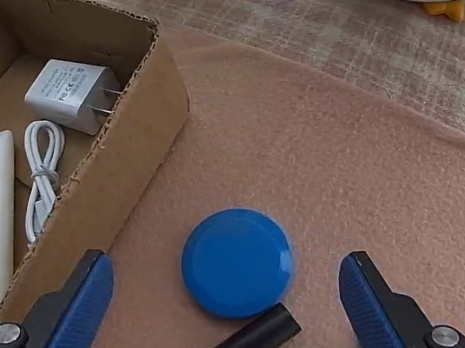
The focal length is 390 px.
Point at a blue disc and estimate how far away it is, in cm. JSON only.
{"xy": [236, 262], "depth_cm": 16.6}
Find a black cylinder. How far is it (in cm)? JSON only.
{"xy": [242, 347], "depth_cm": 14.9}
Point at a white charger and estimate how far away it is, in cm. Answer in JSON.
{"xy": [71, 91], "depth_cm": 20.0}
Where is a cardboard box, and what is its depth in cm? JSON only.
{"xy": [160, 107], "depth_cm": 17.5}
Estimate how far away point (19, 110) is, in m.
0.236
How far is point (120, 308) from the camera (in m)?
0.177
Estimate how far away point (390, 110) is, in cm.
19.9
